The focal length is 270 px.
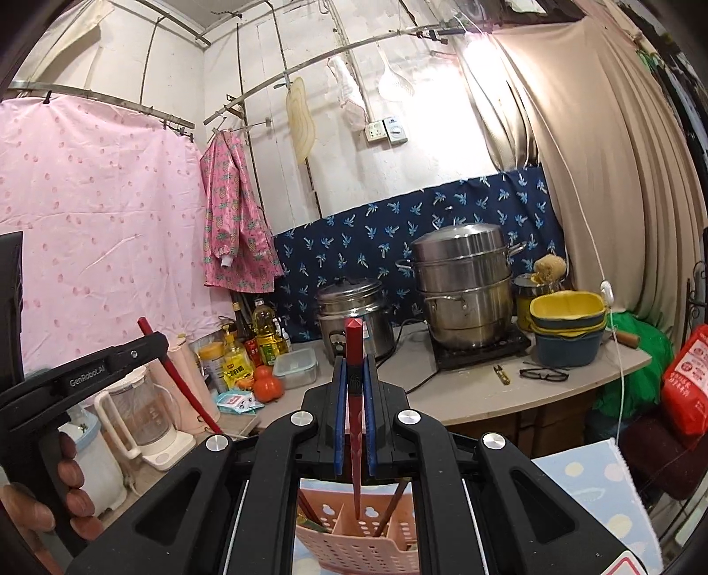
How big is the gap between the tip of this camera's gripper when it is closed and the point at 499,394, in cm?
54.7

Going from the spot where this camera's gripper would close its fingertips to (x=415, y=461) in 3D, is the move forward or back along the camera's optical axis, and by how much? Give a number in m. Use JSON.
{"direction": "back", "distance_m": 0.066}

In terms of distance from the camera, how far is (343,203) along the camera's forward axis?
1.15m

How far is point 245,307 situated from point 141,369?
0.64 m

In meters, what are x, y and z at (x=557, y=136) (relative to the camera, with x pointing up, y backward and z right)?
(0.555, -0.628, 0.696)

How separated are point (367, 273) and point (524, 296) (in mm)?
602

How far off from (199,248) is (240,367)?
21.40 inches

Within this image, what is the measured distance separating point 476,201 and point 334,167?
627 millimetres

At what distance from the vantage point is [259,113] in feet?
3.69

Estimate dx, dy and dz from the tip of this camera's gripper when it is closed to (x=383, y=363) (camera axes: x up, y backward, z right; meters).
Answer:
(-0.174, -0.733, 0.088)

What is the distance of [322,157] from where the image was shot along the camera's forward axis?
1.12 meters

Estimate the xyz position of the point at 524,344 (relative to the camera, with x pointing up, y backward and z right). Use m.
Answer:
(-0.128, -0.645, 0.463)

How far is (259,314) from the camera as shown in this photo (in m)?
0.96

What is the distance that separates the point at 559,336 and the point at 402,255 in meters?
0.66

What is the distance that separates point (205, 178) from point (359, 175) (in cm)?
70.1

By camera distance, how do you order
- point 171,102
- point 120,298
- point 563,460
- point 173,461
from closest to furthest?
point 563,460 < point 173,461 < point 120,298 < point 171,102

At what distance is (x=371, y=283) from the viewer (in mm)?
879

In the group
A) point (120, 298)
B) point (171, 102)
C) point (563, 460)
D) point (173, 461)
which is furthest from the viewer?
point (171, 102)

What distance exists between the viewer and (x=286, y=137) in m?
1.13

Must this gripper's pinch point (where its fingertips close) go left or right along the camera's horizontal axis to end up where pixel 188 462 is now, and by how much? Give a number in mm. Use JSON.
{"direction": "left", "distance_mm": 45}

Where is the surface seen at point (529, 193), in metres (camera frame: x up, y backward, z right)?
(0.393, -0.825, 0.649)

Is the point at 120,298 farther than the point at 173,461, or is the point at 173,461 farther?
the point at 120,298

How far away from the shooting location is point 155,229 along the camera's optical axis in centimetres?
79.3

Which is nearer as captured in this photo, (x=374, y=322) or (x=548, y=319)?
(x=548, y=319)

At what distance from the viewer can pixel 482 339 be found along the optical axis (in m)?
0.68

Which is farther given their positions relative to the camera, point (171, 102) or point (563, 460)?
point (171, 102)

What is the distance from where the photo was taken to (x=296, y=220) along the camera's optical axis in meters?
1.21
